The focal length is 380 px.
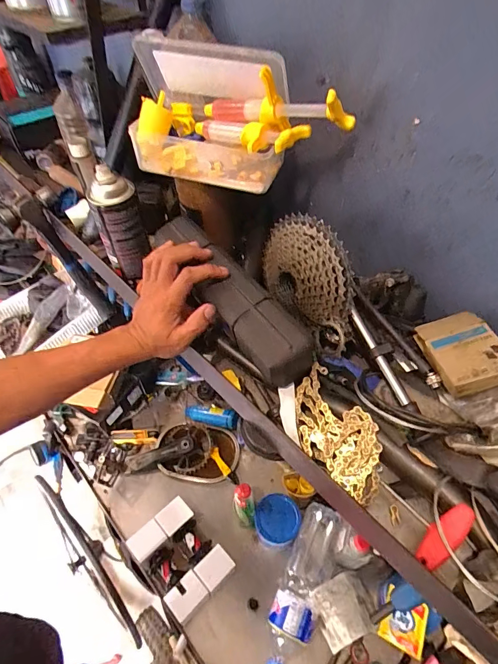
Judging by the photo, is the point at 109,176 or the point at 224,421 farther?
the point at 224,421

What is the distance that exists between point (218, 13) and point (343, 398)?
1.888 feet

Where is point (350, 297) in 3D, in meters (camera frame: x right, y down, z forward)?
(0.121, -0.041, 0.451)

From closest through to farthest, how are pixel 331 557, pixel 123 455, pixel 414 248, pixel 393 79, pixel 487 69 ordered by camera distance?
pixel 487 69, pixel 393 79, pixel 414 248, pixel 331 557, pixel 123 455

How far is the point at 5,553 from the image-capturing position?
1580mm

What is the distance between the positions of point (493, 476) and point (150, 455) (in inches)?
33.05

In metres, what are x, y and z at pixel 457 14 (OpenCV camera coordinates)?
(0.182, -0.278, 0.332)

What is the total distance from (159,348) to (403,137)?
36.6 centimetres

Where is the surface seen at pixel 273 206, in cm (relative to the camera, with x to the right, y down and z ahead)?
(3.7, -18.9, 57.2)

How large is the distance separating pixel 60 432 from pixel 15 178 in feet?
2.114

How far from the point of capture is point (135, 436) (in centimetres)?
102.7

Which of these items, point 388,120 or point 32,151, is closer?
point 388,120

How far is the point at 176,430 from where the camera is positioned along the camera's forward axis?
103.6cm

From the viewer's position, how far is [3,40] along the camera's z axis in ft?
2.716

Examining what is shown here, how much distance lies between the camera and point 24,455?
5.880 ft

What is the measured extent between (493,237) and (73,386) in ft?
1.607

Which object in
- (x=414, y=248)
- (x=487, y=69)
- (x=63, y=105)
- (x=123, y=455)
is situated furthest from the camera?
(x=123, y=455)

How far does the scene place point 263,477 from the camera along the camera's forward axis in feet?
3.291

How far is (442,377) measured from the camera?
39.6 centimetres

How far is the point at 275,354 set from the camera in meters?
0.408

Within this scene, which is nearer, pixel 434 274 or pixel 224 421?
pixel 434 274

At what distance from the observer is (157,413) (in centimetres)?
110.3

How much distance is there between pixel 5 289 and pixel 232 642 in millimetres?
1298
